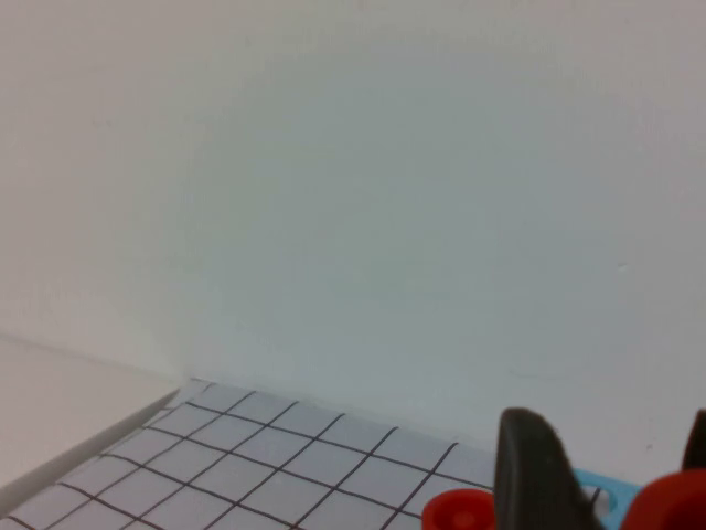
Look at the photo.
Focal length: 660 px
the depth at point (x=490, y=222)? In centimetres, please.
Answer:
37.6 centimetres
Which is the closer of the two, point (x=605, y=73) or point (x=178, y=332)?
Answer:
point (x=605, y=73)
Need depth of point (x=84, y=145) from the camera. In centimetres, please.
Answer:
57.1 centimetres
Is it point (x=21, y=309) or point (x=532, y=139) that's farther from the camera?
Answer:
point (x=21, y=309)
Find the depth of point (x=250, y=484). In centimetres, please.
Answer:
42.2 centimetres
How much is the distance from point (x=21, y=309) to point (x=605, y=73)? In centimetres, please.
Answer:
64.0 centimetres
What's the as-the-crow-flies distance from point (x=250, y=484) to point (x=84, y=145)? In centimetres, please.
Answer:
32.7 centimetres
